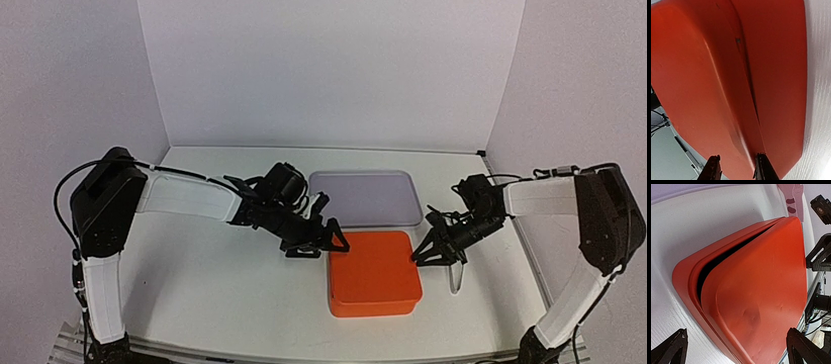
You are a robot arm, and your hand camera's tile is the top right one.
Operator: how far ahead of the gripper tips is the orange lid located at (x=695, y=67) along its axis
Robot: The orange lid located at (x=695, y=67) is 1.6 cm ahead.
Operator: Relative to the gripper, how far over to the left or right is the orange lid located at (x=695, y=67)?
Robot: 2.0 cm to the left to line up with the orange lid located at (x=695, y=67).
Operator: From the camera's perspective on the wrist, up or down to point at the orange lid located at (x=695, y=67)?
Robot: Move the hand up.
